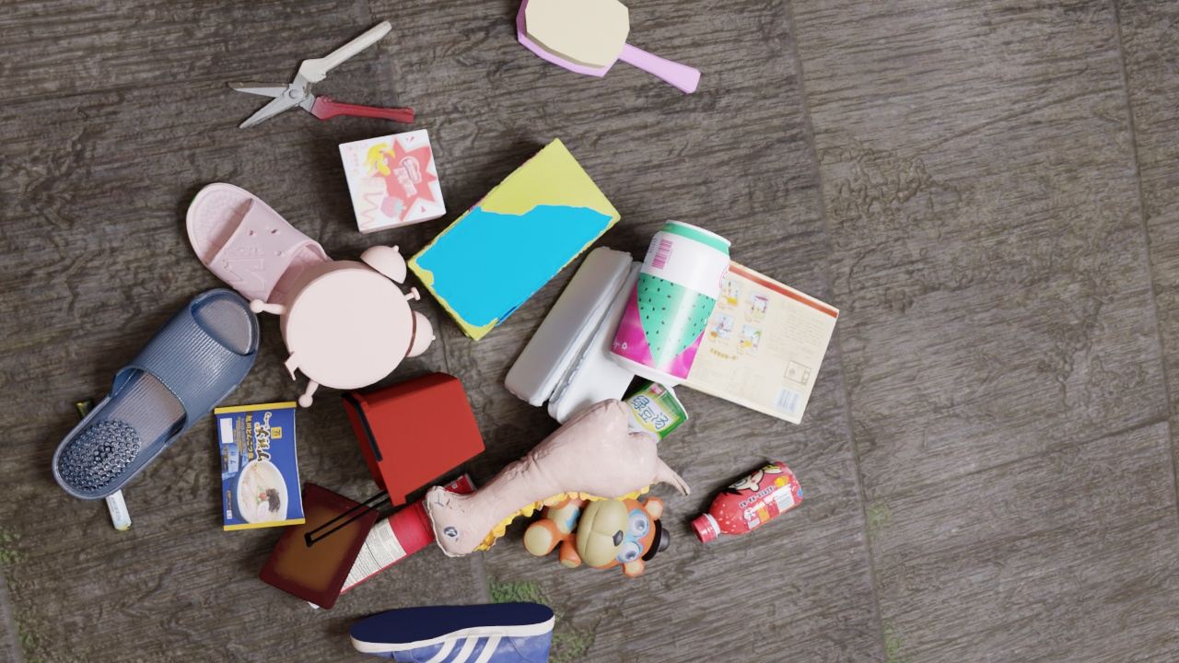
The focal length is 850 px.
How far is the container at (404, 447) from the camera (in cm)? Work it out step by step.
Opposite edges: (354, 391), (397, 505)
Physical span across the view ≈ 13.1 cm
Span in the image = √((397 - 354)² + (505 - 391)²) = 122 px
Distance = focal length · physical span / span in the image = 850 · 13.1 / 122 = 91.3 cm
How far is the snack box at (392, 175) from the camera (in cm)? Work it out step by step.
Opposite edges: (382, 136), (403, 225)
Physical span across the view ≈ 10.0 cm
Span in the image = √((403 - 382)² + (225 - 136)²) = 91 px
Distance = focal length · physical span / span in the image = 850 · 10.0 / 91 = 93.4 cm
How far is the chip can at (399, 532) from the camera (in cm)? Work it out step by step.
Opposite edges: (340, 592), (468, 474)
Physical span across the view ≈ 19.8 cm
Span in the image = √((468 - 340)² + (592 - 474)²) = 174 px
Distance = focal length · physical span / span in the image = 850 · 19.8 / 174 = 96.7 cm
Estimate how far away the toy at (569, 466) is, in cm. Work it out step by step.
Opposite edges: (426, 507), (656, 444)
Physical span across the view ≈ 26.2 cm
Span in the image = √((656 - 426)² + (507 - 444)²) = 238 px
Distance = focal length · physical span / span in the image = 850 · 26.2 / 238 = 93.6 cm
